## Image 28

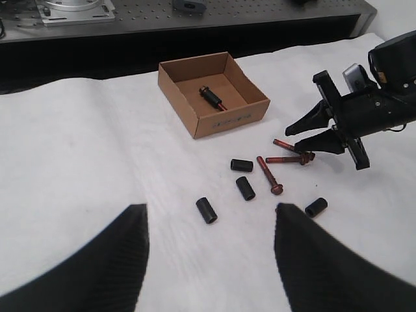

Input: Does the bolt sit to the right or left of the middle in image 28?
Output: Right.
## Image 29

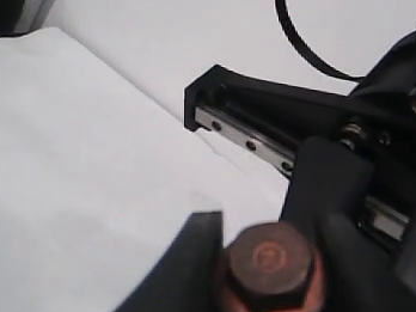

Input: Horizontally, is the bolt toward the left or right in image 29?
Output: Right.
